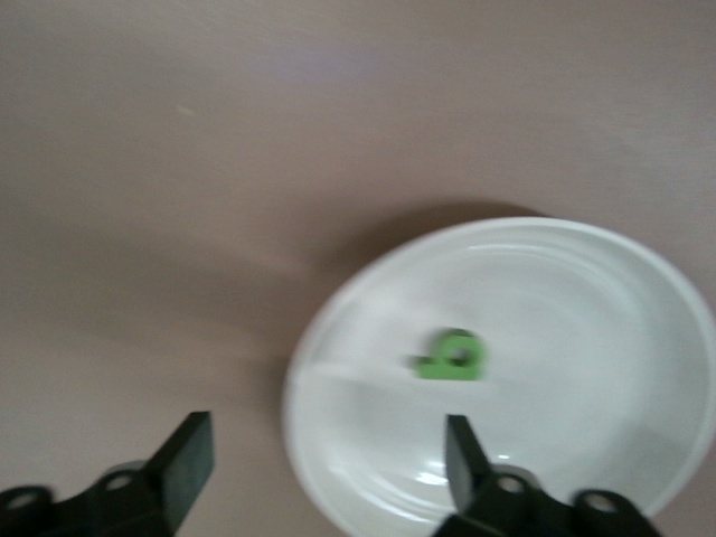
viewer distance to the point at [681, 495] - 24.5 cm.
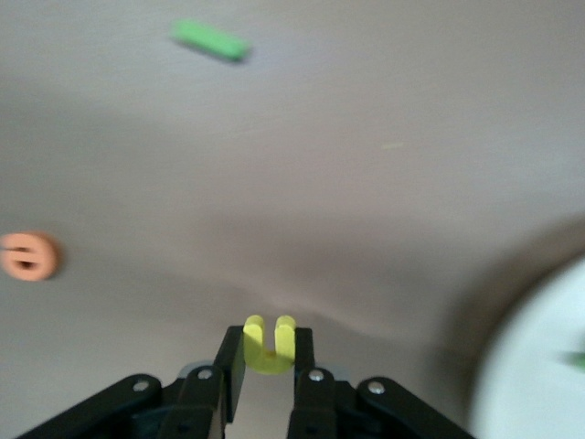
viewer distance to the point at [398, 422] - 9.5 cm.
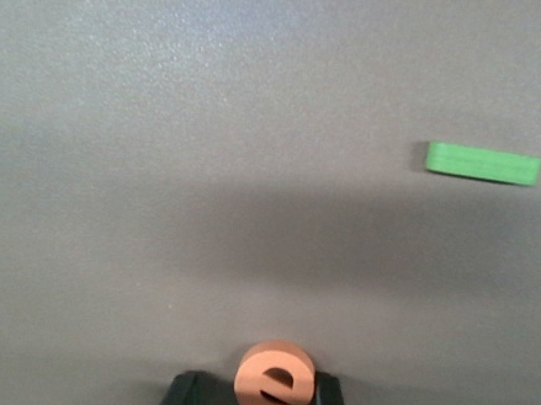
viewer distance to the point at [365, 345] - 15.2 cm.
